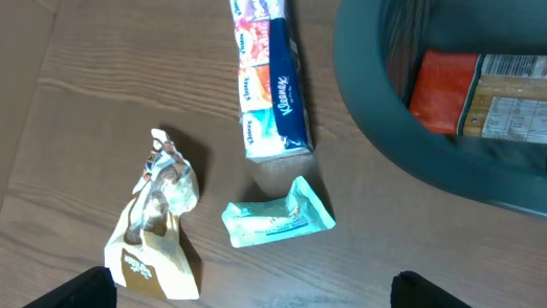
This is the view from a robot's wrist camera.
Q1. what depth is the point at (x=178, y=236) at
a. 44.5 centimetres
b. 62.7 centimetres
c. 22.4 centimetres
d. 31.6 centimetres
A1. a.

Q2. What's the range from the camera to the point at (x=47, y=251)?
a. 93.0 centimetres
b. 172.9 centimetres
c. 50.0 centimetres
d. 321.6 centimetres
A2. c.

Q3. How far does the point at (x=166, y=259) lie from the point of view of this shot?
a. 60.5 centimetres
b. 40.4 centimetres
c. 27.0 centimetres
d. 90.6 centimetres
A3. b.

Q4. need distance the point at (x=166, y=259) to the point at (x=27, y=24)
a. 45.3 centimetres
b. 22.2 centimetres
A4. a.

